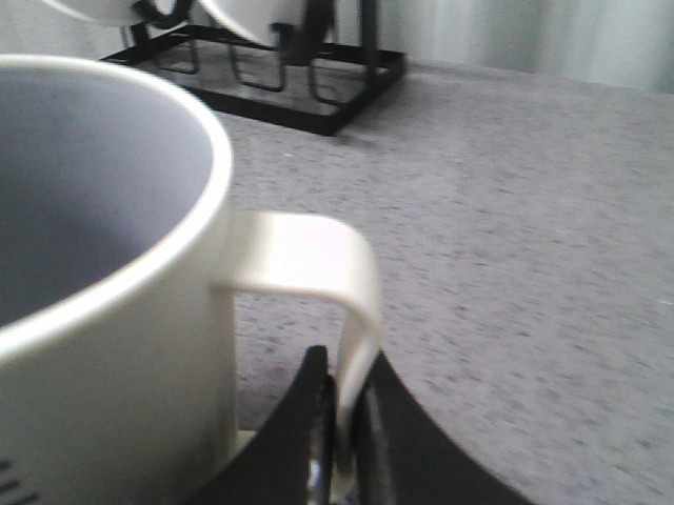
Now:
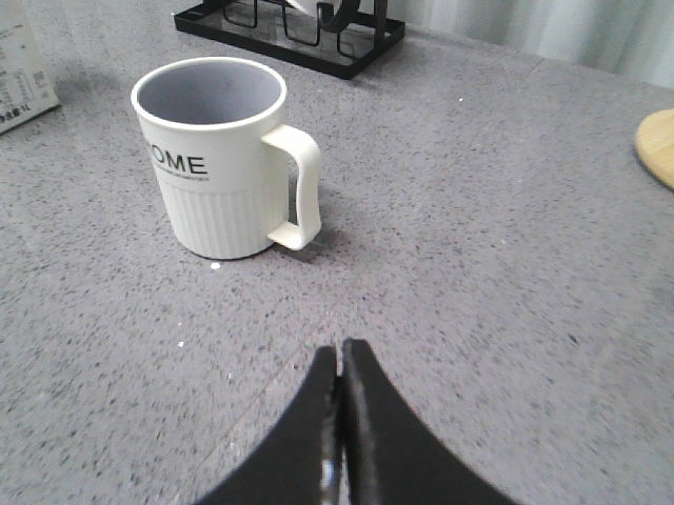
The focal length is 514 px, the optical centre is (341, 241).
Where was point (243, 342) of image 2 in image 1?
out of view
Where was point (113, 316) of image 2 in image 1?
out of view
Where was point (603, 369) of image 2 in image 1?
out of view
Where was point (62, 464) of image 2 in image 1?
out of view
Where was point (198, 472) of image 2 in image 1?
out of view
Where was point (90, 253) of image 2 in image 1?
out of view
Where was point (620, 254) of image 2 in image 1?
out of view
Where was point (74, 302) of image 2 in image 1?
out of view
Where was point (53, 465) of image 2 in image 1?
out of view
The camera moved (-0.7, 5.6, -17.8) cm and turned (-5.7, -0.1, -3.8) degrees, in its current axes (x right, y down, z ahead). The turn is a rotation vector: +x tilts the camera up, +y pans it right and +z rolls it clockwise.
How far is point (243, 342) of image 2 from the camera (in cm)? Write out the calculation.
Match in image 1: out of view, so can't triangulate
Estimated depth ≈ 26.9 cm
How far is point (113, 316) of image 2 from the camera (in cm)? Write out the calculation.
Match in image 1: out of view, so can't triangulate
Estimated depth ≈ 28.1 cm
